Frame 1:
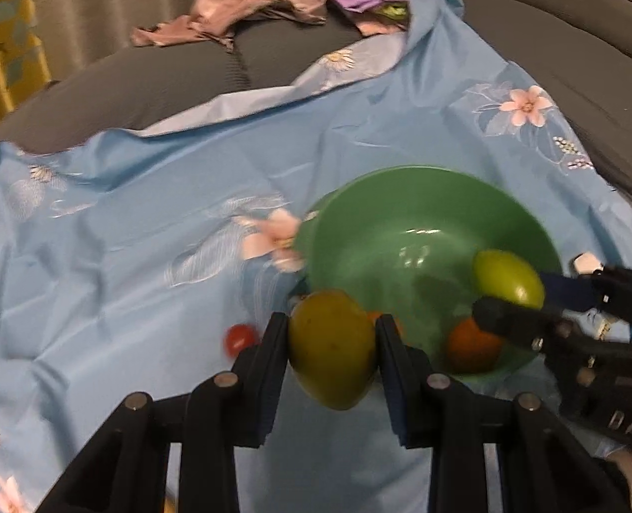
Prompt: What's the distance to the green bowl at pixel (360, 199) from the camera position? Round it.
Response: ~27 cm

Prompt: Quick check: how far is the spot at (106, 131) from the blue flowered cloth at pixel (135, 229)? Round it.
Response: ~18 cm

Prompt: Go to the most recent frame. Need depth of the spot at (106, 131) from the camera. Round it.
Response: ~36 cm

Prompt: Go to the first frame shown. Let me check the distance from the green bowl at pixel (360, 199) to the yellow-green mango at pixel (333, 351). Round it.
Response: ~20 cm

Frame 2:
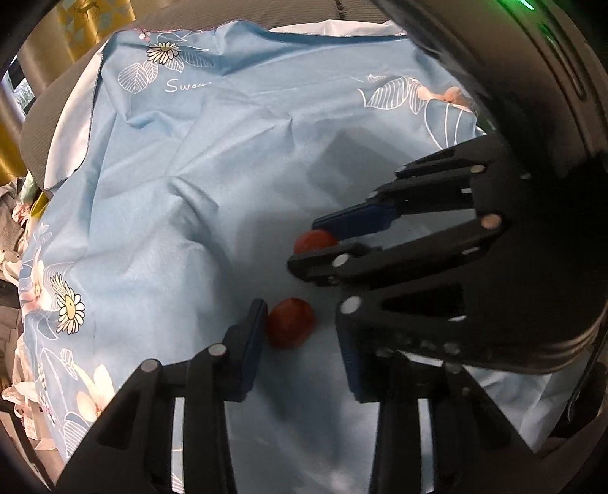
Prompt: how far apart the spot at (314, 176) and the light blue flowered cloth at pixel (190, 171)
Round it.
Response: ~10 cm

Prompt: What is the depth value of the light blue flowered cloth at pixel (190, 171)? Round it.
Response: ~16 cm

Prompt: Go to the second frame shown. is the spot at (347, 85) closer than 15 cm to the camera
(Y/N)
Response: N

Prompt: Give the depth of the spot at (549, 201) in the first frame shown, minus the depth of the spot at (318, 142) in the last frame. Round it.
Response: 17 cm

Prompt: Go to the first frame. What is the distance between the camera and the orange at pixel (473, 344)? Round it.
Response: ~20 cm

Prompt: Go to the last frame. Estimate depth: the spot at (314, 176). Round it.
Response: ~18 cm

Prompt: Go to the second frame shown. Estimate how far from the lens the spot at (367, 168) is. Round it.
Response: ~18 cm

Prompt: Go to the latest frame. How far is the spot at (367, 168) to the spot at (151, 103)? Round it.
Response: ~34 cm

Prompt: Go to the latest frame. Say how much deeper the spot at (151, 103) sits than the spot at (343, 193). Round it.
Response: ~8 cm

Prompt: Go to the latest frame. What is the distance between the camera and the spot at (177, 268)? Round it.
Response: ~12 cm

